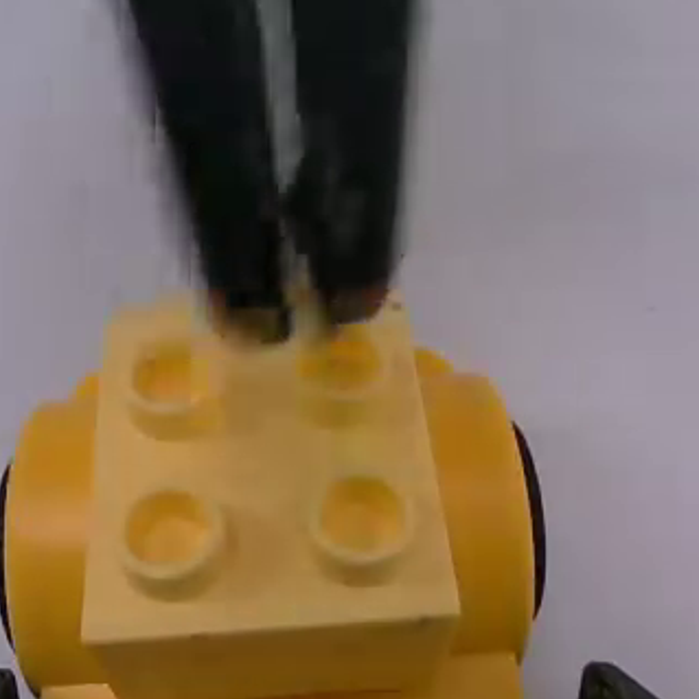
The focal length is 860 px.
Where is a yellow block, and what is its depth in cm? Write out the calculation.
Pixel: (268, 557)
Endpoints: (95, 503), (441, 503)
Apparent size = 441 - 95 = 346 px
Actual size ≈ 3.2 cm
Distance = focal length × actual size / apparent size = 860 × 3.2 / 346 = 8.0 cm
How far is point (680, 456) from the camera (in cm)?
12.7
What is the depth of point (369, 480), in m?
0.076
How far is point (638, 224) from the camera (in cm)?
15.2
